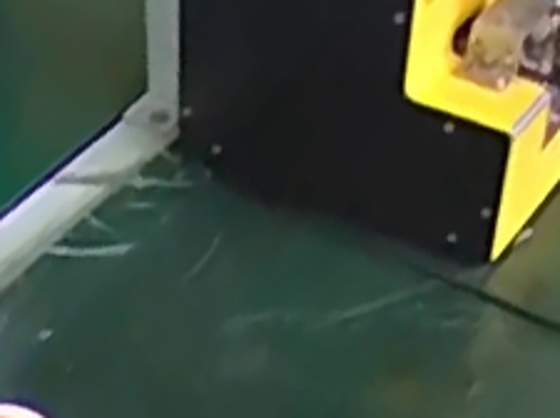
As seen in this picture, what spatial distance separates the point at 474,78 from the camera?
67.6cm

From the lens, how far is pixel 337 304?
67.8 centimetres

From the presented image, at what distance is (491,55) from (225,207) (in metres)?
0.16

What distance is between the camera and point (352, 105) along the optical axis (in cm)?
67.4

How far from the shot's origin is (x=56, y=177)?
743 millimetres

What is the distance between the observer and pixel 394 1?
2.080ft

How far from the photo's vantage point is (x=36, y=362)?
609 mm

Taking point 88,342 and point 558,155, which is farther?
point 558,155

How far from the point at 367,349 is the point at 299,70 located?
0.466 ft

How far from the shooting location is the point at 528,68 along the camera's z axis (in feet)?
2.23

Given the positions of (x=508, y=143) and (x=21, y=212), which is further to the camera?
(x=21, y=212)

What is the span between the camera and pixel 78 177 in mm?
738

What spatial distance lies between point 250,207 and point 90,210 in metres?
0.08

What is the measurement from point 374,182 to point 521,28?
10.3 cm

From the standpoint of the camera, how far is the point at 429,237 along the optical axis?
68.4cm

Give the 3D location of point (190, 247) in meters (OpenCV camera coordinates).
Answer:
(-0.044, 0.019, 0.692)

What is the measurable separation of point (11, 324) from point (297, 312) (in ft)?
0.45

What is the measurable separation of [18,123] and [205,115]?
12.46 inches

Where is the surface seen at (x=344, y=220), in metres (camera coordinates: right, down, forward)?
(0.033, 0.006, 0.712)

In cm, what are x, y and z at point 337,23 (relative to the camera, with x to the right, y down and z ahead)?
(2.7, -8.7, 65.8)
